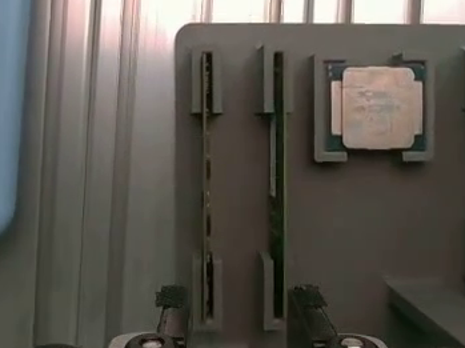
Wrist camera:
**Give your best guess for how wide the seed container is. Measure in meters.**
not in view

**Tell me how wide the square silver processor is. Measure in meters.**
0.048 metres

